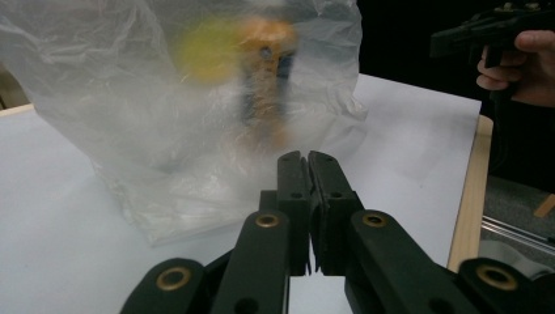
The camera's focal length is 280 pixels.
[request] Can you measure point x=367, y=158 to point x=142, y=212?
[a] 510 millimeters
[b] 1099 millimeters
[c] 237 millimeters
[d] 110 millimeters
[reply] c
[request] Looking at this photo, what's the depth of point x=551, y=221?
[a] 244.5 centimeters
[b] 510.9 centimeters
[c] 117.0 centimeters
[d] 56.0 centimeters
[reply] c
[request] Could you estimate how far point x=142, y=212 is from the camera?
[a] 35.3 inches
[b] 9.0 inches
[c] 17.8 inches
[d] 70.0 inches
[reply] b
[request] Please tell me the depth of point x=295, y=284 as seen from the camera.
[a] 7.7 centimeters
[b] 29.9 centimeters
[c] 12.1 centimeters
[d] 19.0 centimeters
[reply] d
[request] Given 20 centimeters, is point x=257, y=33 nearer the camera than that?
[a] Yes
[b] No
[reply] b
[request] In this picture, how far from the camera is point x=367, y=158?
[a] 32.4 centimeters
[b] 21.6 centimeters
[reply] a
